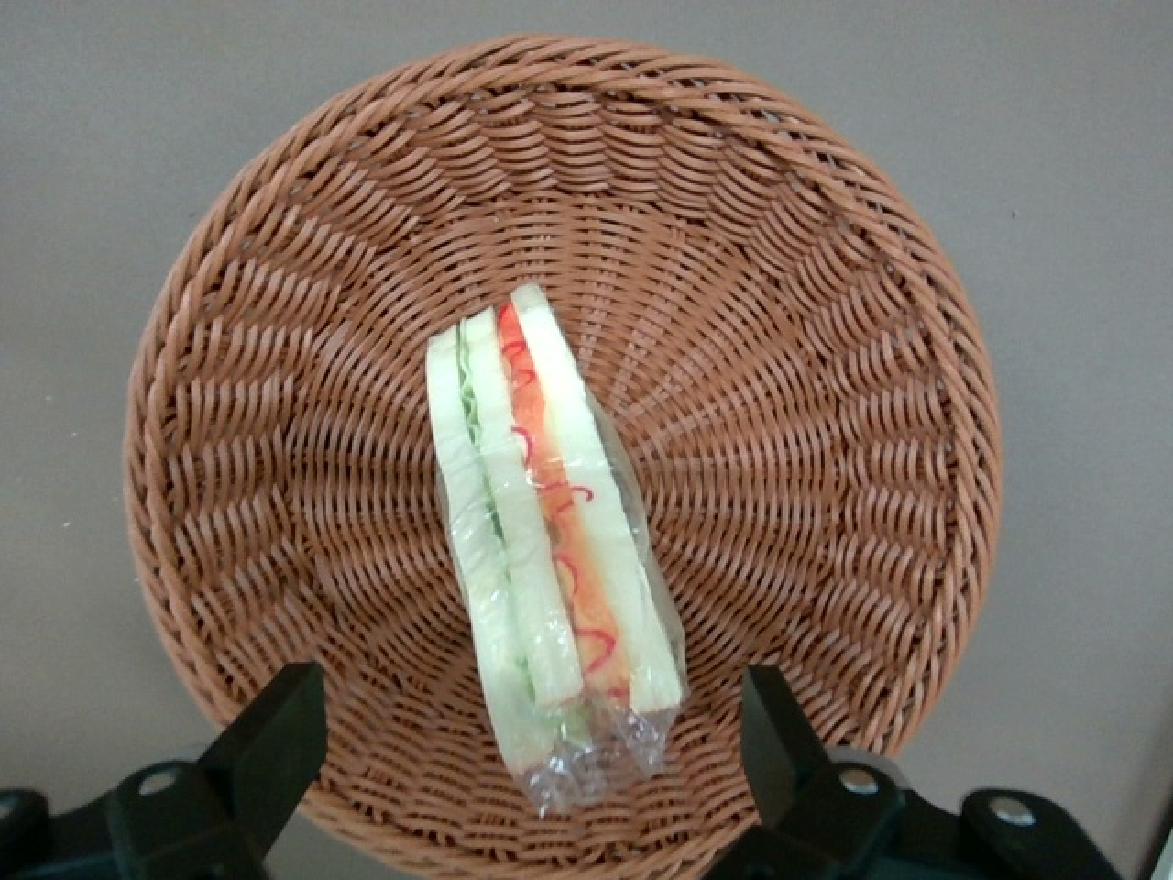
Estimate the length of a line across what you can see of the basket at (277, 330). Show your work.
Real size ≈ 28.9 cm
Edges: (123, 458), (999, 458)
Size in the image = 999 - 123 = 876 px
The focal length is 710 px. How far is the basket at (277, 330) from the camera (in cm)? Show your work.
Depth = focal length · real size / size in the image = 710 · 28.9 / 876 = 23.4 cm
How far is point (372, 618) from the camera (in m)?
0.29
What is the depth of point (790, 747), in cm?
11.5
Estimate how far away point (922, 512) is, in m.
0.24
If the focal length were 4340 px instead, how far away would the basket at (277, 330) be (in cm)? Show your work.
Depth = focal length · real size / size in the image = 4340 · 28.9 / 876 = 143.2 cm
